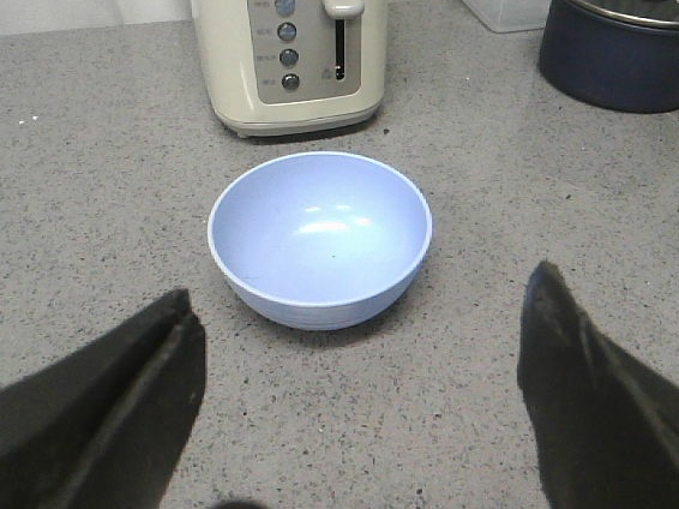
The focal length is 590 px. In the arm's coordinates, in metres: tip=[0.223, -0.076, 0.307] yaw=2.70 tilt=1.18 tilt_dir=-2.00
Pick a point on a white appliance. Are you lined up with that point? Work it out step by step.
White appliance: pixel (290, 16)
Going straight down, the gripper lands: below the picture
Offset right in the picture ≈ -0.060 m
Offset up in the picture ≈ 0.342 m
Picture right, in the arm's axes = (cos(yaw), sin(yaw)) = (cos(2.70), sin(2.70)) = (-0.904, 0.427)
Picture up, in the arm's axes = (-sin(yaw), cos(yaw)) = (-0.427, -0.904)
Move = offset right * picture right + offset up * picture up = -0.060 * (-0.904, 0.427) + 0.342 * (-0.427, -0.904) = (-0.092, -0.335) m
Goal = tip + move = (0.223, -0.076) + (-0.092, -0.335) = (0.131, -0.411) m
Distance to move = sqrt((-0.092)^2 + (-0.335)^2) = 0.347 m
Lined up (within 0.02 m)? 0.347 >= 0.02, so no
